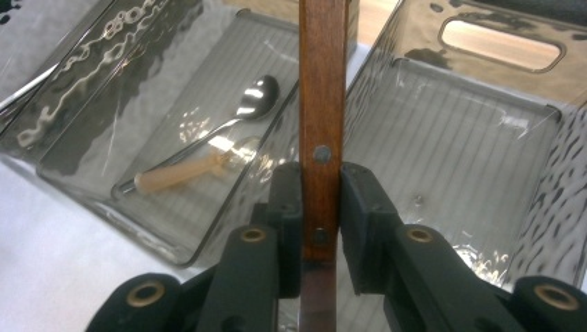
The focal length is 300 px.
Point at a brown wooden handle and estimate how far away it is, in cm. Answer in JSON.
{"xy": [323, 83], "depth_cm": 8.0}
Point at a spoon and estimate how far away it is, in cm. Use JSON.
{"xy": [256, 98], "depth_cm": 27.9}
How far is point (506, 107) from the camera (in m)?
0.263
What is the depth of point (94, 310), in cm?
25.6
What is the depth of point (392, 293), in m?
0.070
